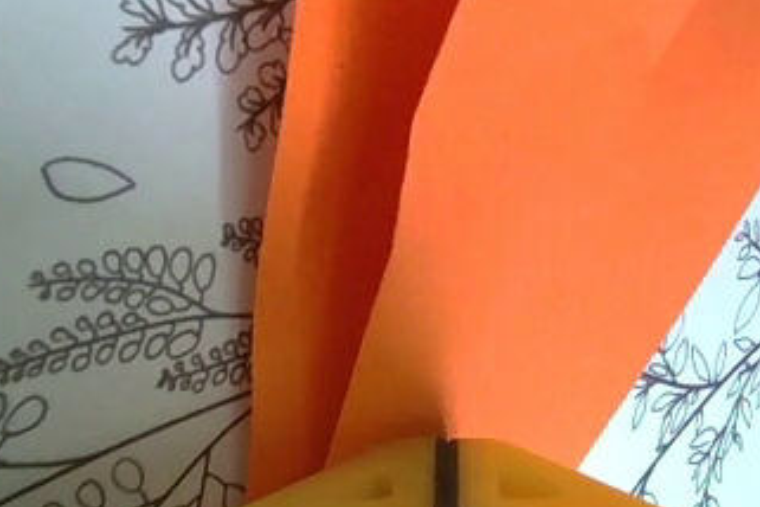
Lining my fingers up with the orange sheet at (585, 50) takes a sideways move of 0.6 inches to the right.
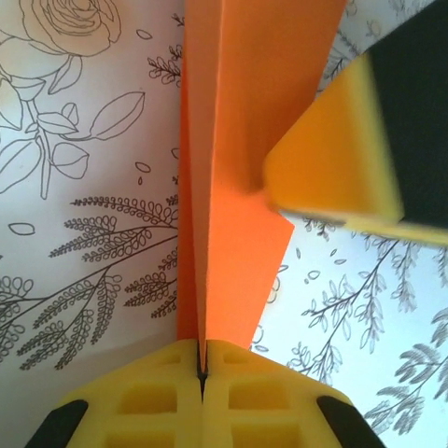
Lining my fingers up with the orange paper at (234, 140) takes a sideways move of 0.4 inches to the right.
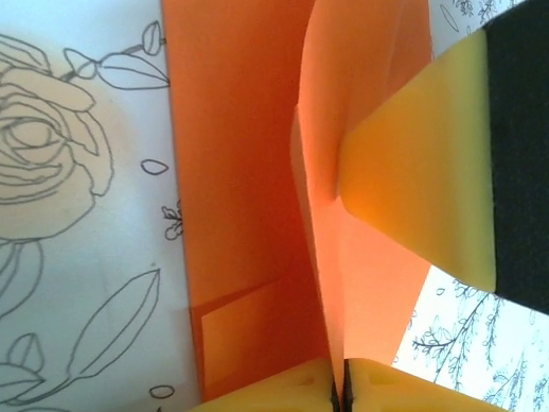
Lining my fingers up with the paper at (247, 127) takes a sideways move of 0.8 inches to the left.
